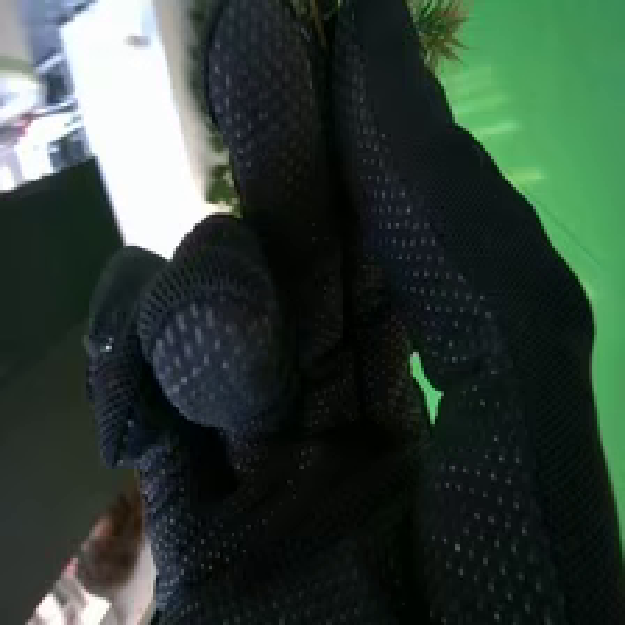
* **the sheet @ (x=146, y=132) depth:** 86.9 in
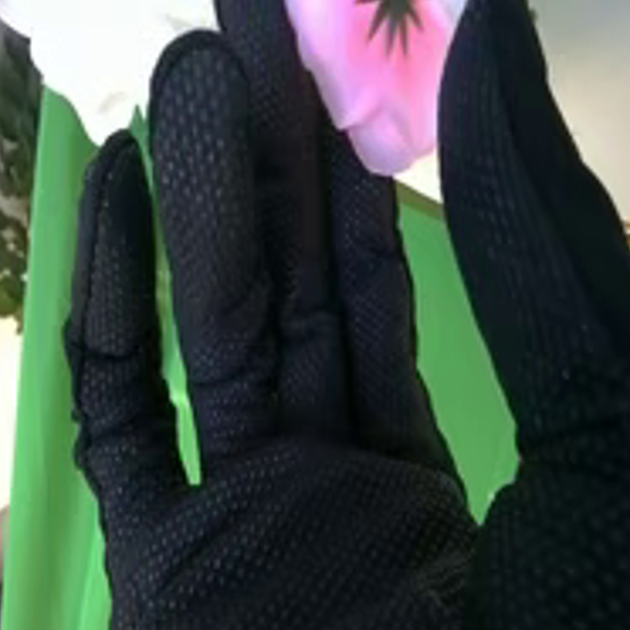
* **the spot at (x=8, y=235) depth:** 76.8 in
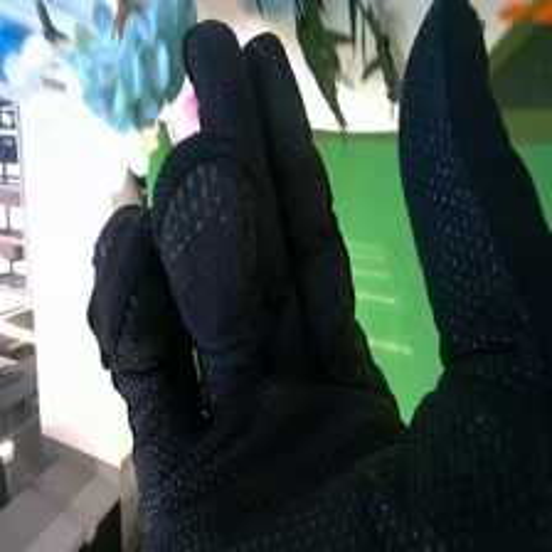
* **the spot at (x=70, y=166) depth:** 83.4 in
